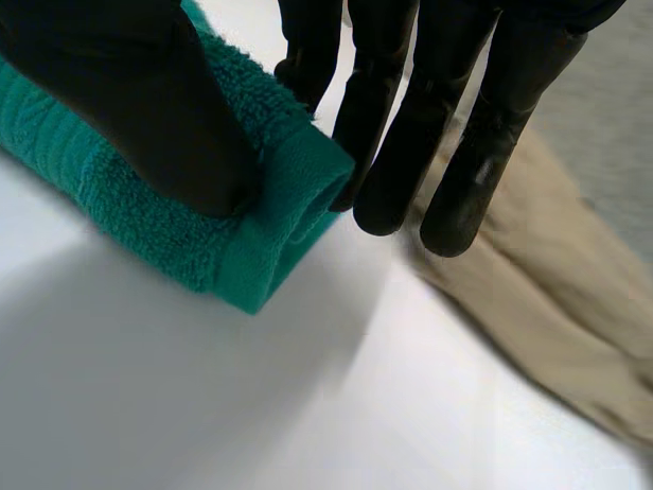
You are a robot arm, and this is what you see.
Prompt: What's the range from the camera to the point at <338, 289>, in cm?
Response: 19.7 cm, roughly.

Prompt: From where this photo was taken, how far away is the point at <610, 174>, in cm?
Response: It's roughly 57.2 cm from the lens.

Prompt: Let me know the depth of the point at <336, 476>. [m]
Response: Looks like 0.151 m.

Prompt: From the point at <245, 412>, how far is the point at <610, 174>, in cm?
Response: My estimate is 61.7 cm.

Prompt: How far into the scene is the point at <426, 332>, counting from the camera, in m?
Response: Roughly 0.218 m from the viewpoint.

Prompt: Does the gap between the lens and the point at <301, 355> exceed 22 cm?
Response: No

